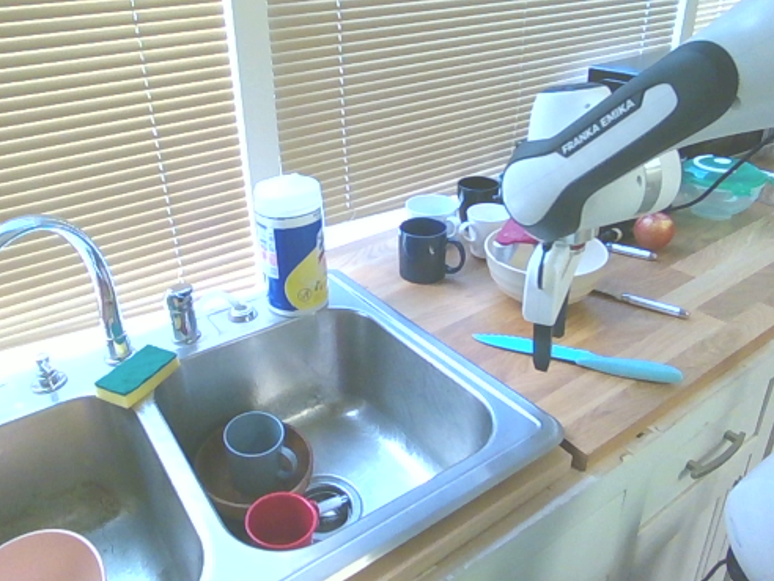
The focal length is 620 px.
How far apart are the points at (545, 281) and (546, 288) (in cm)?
0.9
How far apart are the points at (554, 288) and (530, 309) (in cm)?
3.7
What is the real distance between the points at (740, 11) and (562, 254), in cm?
32.8
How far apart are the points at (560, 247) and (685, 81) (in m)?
0.302
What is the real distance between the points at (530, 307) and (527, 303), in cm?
0.6
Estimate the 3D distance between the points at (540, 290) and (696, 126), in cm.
28.3
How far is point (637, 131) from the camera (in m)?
0.483
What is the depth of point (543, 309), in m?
0.697
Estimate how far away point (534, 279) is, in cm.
69.4
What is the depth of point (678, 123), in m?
0.455
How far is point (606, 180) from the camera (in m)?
0.524
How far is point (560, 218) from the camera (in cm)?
57.4
